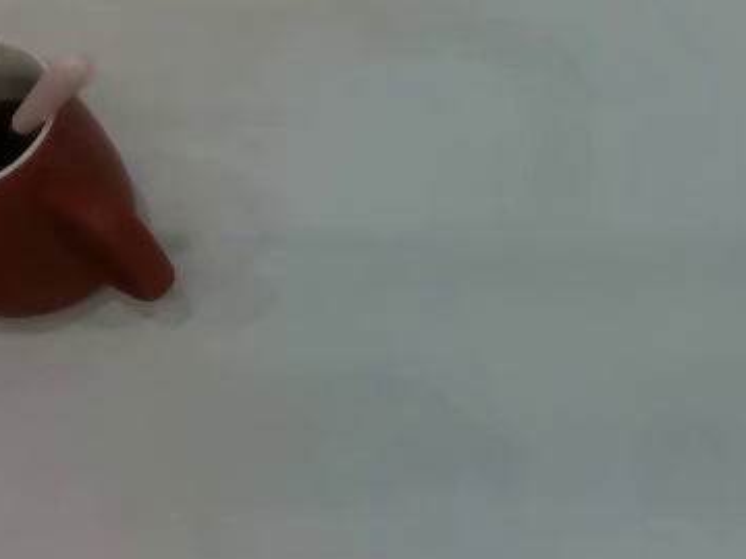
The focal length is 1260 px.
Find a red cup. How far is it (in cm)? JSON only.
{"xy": [3, 208], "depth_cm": 49.9}
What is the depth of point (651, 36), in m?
0.640
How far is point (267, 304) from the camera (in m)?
0.561
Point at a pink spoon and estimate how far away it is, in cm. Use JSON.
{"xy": [48, 94], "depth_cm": 50.5}
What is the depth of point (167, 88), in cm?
62.3
